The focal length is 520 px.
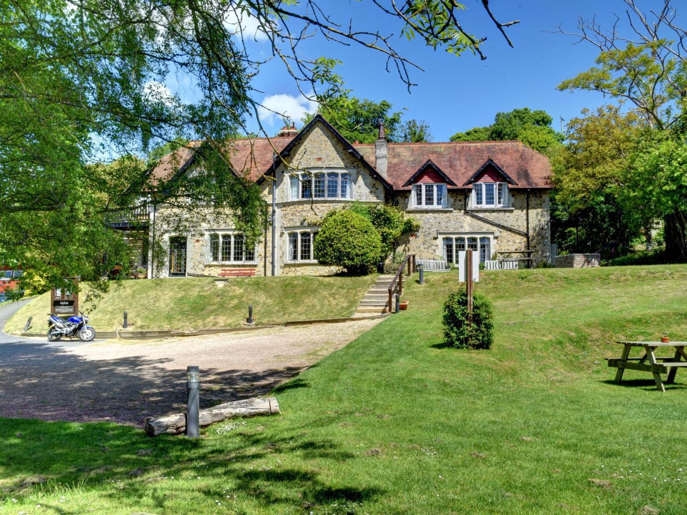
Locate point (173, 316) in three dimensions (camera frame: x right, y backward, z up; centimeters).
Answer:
(-810, -2473, -282)

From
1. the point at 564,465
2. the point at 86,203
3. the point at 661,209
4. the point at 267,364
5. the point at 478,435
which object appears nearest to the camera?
the point at 564,465

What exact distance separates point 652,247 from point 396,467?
4021 cm

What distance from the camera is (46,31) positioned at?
29.3ft

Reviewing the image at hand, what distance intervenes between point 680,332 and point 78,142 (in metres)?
16.1

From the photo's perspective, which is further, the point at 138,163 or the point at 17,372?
the point at 17,372

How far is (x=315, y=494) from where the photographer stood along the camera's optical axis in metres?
4.96

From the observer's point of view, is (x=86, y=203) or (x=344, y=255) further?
(x=344, y=255)

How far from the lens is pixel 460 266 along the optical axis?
14055mm

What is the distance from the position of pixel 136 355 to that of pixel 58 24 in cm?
1090

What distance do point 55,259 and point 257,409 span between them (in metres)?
5.03

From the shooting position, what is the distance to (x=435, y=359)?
12250mm

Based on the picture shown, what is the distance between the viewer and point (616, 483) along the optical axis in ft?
16.4

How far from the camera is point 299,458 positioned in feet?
20.0

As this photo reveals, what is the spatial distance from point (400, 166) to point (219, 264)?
13519 mm

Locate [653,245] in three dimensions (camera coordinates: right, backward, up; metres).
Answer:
(24.09, -40.22, 0.92)

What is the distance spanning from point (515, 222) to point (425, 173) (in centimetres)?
639

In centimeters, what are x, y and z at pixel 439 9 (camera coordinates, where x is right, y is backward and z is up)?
(95, -509, 244)

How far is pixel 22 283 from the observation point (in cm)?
1065

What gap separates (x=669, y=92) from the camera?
31406 millimetres

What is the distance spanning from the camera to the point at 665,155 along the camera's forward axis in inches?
1035

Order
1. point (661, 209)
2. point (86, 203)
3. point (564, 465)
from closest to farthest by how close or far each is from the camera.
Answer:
1. point (564, 465)
2. point (86, 203)
3. point (661, 209)
